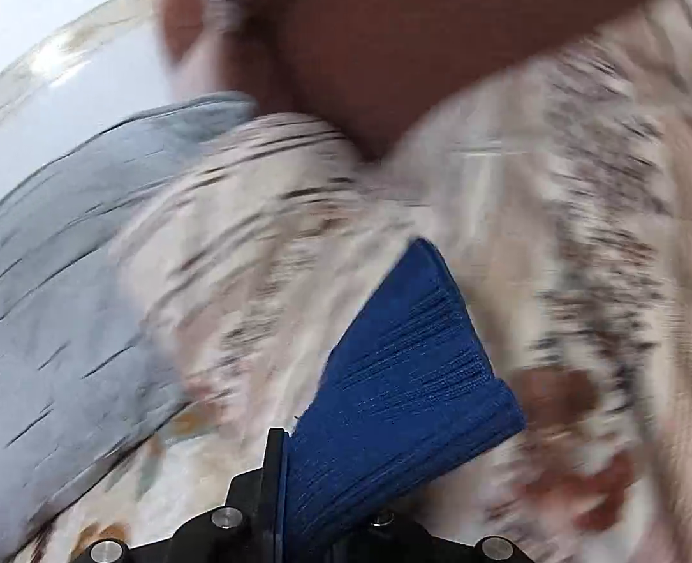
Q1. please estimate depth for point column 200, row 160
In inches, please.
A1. approximately 14.8 in

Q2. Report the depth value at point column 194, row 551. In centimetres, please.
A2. approximately 5.6 cm

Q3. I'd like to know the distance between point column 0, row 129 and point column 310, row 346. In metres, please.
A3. approximately 0.737 m

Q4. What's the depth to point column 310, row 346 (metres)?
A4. approximately 0.242 m

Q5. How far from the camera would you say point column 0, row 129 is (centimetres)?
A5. approximately 48.1 cm

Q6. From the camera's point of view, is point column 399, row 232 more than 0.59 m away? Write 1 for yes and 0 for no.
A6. 0

